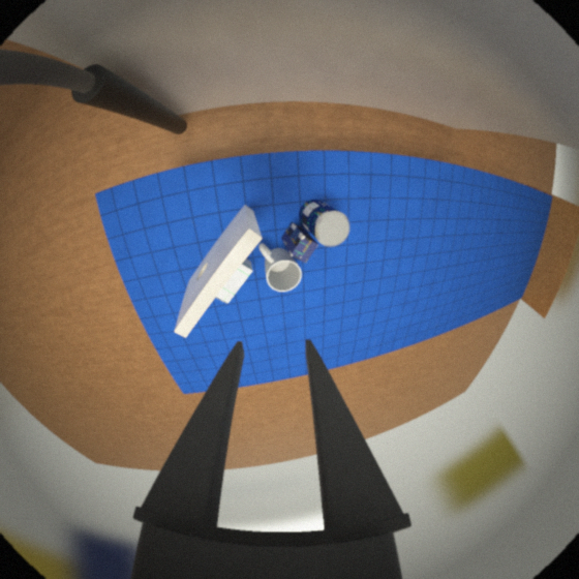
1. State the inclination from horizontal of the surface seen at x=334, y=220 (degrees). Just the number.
0
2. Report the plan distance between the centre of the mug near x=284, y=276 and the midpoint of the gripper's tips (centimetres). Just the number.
13.3
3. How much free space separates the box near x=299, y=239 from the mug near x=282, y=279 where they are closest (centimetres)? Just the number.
1.4
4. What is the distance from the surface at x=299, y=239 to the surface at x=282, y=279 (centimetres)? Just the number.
12.7
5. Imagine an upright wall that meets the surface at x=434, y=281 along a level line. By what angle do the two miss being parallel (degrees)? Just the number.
90
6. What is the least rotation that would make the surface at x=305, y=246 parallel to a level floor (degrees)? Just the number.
1
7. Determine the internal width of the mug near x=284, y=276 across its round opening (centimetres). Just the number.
6.6
